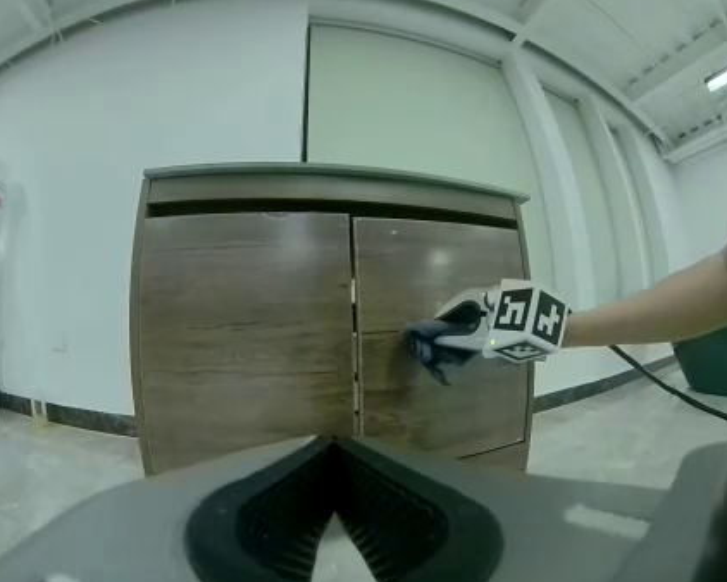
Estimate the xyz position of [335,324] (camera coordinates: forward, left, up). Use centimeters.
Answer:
(40.6, 4.4, -5.3)

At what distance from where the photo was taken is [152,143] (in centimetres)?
83.1

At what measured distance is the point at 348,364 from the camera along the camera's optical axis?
403 millimetres

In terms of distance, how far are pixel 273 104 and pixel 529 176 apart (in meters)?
1.532

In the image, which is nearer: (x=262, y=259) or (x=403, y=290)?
(x=262, y=259)

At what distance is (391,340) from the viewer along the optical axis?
424 millimetres

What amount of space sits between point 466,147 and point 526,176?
1.468 feet

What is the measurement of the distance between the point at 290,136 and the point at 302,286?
0.915 m

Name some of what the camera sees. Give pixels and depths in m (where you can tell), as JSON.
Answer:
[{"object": "wood-grain locker", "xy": [247, 324], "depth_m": 0.370}, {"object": "pale stone floor", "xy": [31, 469]}, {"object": "bare white wall", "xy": [81, 133]}]

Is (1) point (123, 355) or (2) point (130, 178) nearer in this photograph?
(1) point (123, 355)

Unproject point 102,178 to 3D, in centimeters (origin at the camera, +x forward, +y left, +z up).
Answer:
(75.1, 110.8, 52.8)

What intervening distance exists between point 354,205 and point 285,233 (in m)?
0.128

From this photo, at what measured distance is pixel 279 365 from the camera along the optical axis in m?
0.375

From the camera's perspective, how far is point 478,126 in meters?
1.446

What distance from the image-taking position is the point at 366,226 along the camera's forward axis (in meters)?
0.439

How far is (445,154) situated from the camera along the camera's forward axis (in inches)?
53.37

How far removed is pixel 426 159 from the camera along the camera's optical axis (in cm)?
132.4
